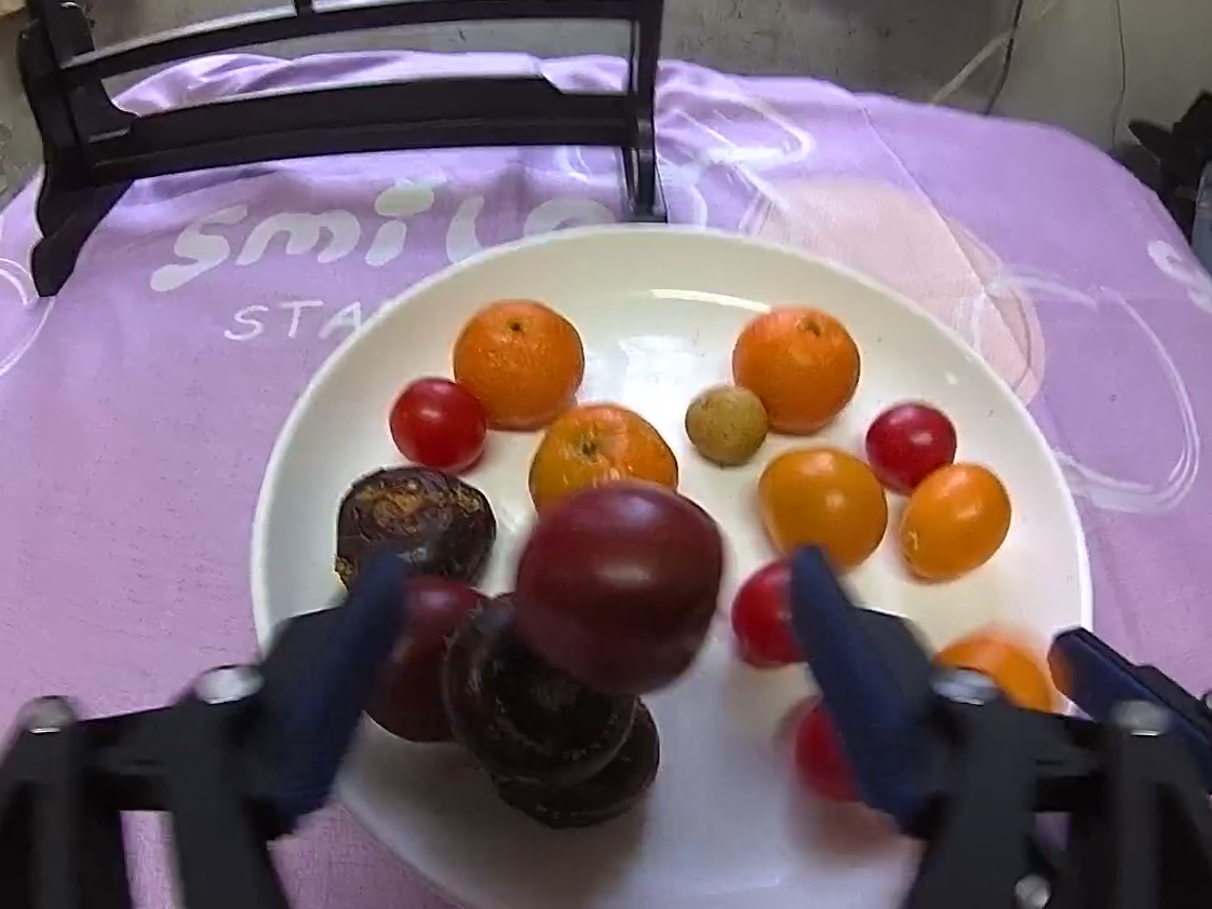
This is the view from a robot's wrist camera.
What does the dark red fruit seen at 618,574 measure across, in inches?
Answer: 1.2 in.
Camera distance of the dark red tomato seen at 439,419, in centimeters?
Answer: 19.9 cm.
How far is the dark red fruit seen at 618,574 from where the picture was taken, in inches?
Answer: 3.8 in.
